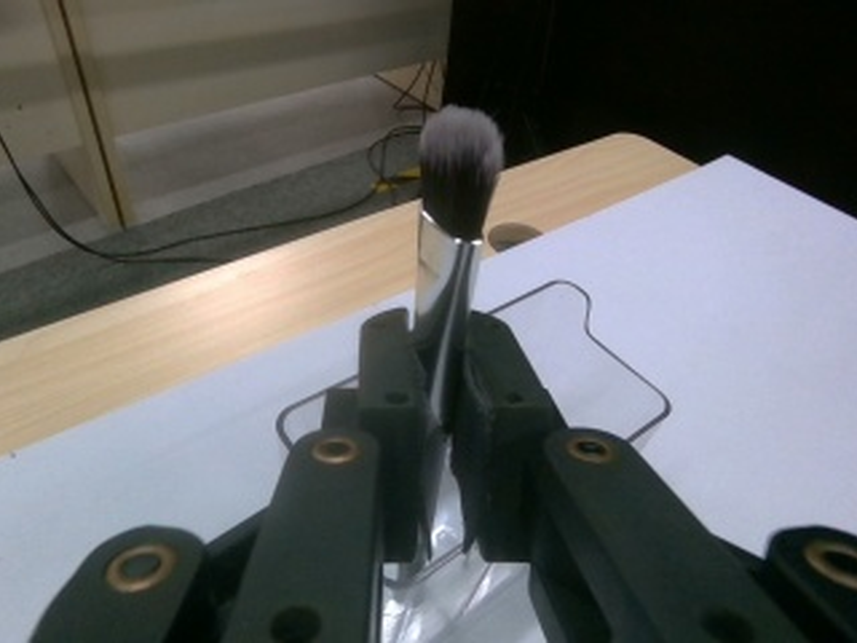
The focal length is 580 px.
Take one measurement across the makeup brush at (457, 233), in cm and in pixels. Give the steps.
Real size ~ 4.4 cm
Edge pixels: (451, 403), (463, 109)
Size in pixels = sqrt((463 - 451)**2 + (403 - 109)**2) = 294 px
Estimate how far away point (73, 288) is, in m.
1.32
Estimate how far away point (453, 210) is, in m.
0.08
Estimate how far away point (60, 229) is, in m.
1.34
